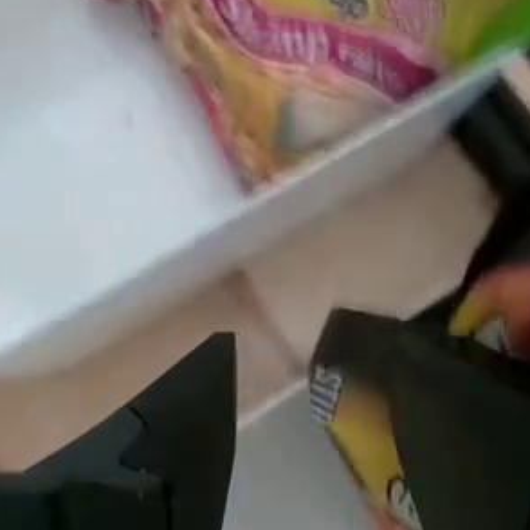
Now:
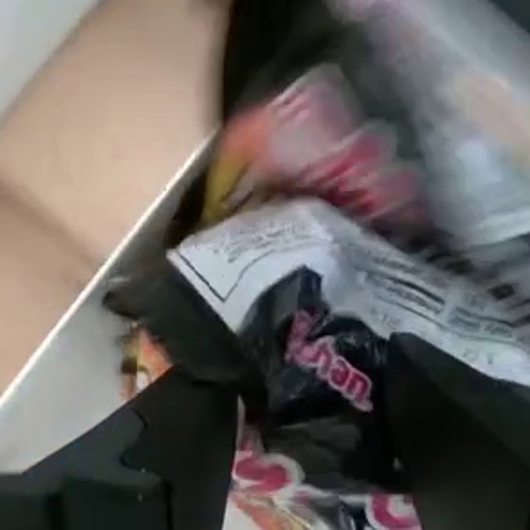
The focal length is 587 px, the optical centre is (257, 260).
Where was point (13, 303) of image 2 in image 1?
hidden
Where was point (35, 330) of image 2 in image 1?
hidden
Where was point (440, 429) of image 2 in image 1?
on the gripper
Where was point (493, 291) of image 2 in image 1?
out of view
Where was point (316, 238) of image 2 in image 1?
out of view
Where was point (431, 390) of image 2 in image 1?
on the gripper
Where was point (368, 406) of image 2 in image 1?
moved
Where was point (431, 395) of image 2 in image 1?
on the gripper
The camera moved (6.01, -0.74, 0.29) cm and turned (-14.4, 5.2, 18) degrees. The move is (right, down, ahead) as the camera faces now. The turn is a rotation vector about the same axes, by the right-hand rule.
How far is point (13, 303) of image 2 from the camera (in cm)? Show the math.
Same point in image 1: hidden, so can't triangulate
Depth ~ 20.1 cm
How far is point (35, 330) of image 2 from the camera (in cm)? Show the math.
Same point in image 1: hidden, so can't triangulate
Depth ~ 20.2 cm
